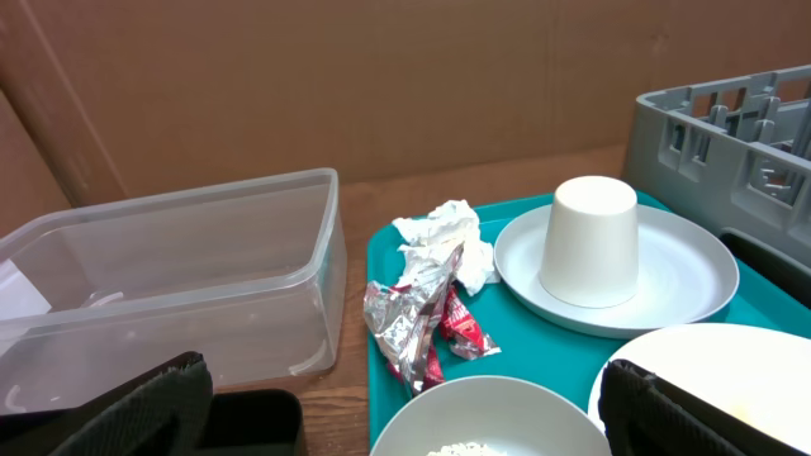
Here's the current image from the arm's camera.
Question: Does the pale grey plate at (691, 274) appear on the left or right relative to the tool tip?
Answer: Right, I think.

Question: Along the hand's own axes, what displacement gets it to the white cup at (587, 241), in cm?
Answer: Using the gripper's own axes, the move from the fingertips to the white cup at (587, 241) is 13.1 cm right, 6.6 cm down and 19.2 cm forward.

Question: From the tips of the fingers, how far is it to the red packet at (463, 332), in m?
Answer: I estimate 0.215 m.

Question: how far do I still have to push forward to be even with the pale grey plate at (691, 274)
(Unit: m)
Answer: Approx. 0.218 m.

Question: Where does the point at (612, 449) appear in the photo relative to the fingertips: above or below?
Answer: In the photo, the point at (612, 449) is below the fingertips.

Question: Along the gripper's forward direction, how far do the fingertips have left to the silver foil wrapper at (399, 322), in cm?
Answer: I'd say 15.9 cm.

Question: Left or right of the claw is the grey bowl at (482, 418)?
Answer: Going by the photo, right.

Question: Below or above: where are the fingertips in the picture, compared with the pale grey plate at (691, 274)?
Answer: The fingertips appear below the pale grey plate at (691, 274) in the picture.

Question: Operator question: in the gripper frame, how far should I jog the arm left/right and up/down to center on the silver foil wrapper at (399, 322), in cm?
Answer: You'd move 0.4 cm left and 11.2 cm down.

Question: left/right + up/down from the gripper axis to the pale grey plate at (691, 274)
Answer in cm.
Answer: The gripper should go 23.6 cm right and 11.0 cm down.

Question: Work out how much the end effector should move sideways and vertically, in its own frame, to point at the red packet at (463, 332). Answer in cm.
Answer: To center the red packet at (463, 332) on the tool axis, the gripper moves 4.2 cm right and 12.9 cm down.

